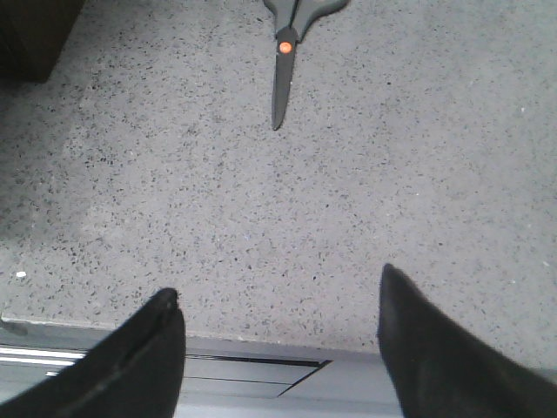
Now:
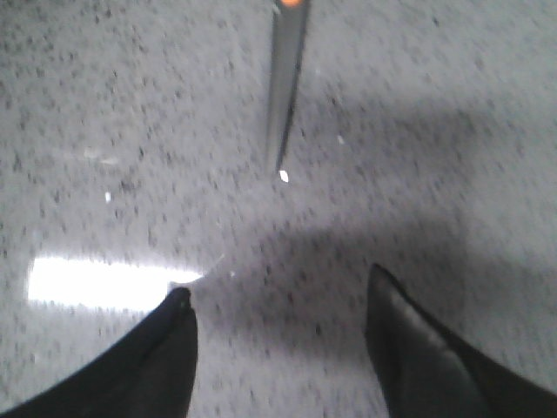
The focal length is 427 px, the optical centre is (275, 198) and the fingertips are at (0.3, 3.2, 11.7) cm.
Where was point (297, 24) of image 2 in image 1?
[289, 62]
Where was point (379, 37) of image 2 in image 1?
[334, 71]
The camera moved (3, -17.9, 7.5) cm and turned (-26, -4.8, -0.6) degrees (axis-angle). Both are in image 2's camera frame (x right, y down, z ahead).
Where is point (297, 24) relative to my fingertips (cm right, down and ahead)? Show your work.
In image 1: (289, 62)
Lens distortion: small
Without the rotation = (289, 62) rotated by (26, 4.8, 0.6) degrees = (339, -212)
Shift in y = -212 - 24 = -236 px
Pixels from centre = -212 - 198 = -410 px
Depth = (focal length × move down - pixels from centre × move ahead) / shift = (427 × (-17.9) - (-410) × 7.5) / (-236) = (-7643.3 - (-3075)) / (-236) = -4568.3 / (-236) = 19.4 cm
Right of the camera = (x - centre x) × depth / focal length = (297 - 275) × 19.4 / 427 = 1.0 cm
Down from the camera = (y - centre y) × depth / focal length = (24 - 198) × 19.4 / 427 = -7.9 cm
Offset = (right, down, depth) - fingertips = (1.0, -7.9, 19.4) - (0.3, 3.2, 11.7) = (0.7, -11.1, 7.7) cm
Between the fingers? no
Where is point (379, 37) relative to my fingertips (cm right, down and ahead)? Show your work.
In image 1: (334, 71)
Lens distortion: small
Without the rotation = (334, 71) rotated by (26, 4.8, 0.6) degrees = (399, -199)
Shift in y = -199 - 37 = -236 px
Pixels from centre = -199 - 198 = -397 px
Depth = (focal length × move down - pixels from centre × move ahead) / shift = (427 × (-17.9) - (-397) × 7.5) / (-236) = (-7643.3 - (-2977.5)) / (-236) = -4665.8 / (-236) = 19.8 cm
Right of the camera = (x - centre x) × depth / focal length = (379 - 275) × 19.8 / 427 = 4.8 cm
Down from the camera = (y - centre y) × depth / focal length = (37 - 198) × 19.8 / 427 = -7.5 cm
Offset = (right, down, depth) - fingertips = (4.8, -7.5, 19.8) - (0.3, 3.2, 11.7) = (4.5, -10.7, 8.1) cm
Between the fingers? no
